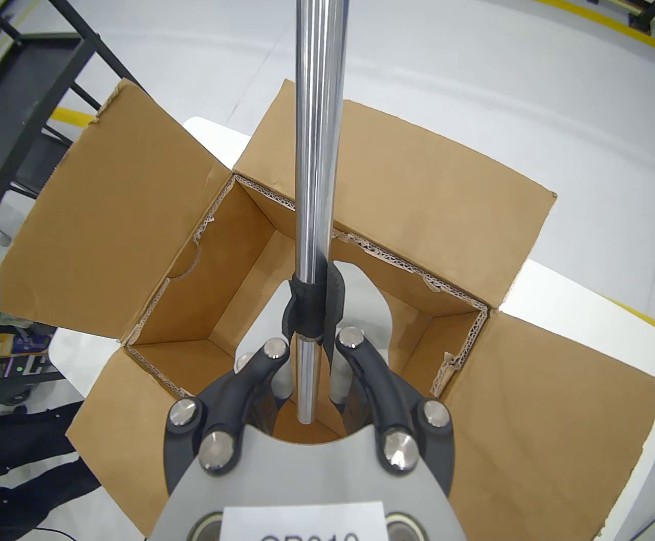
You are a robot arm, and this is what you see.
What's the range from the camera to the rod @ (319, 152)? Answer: 7.7 cm
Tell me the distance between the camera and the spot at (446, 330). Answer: 27.2 cm
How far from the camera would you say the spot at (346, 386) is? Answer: 8.1 cm
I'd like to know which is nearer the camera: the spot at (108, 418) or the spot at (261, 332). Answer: the spot at (261, 332)
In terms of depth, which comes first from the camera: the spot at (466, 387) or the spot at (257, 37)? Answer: the spot at (466, 387)
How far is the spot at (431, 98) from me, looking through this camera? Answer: 113.4 cm
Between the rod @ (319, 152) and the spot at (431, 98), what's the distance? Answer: 142.1 cm
